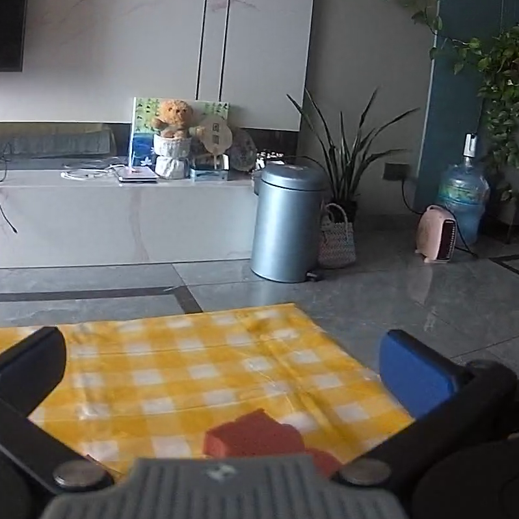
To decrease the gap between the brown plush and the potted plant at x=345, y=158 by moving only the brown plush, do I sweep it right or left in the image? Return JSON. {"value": "right"}
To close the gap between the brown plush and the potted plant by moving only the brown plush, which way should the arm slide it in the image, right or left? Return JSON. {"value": "right"}
